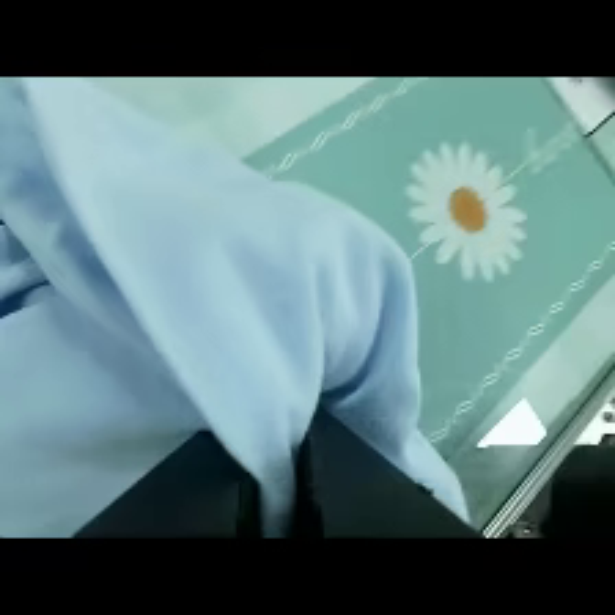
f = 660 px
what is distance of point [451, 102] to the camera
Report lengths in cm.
58
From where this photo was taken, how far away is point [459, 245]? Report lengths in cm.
55
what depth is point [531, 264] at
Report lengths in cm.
58
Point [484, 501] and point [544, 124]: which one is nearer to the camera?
point [484, 501]
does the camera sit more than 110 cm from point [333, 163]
No
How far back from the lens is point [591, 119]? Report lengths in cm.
66
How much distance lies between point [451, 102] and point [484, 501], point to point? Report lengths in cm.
34
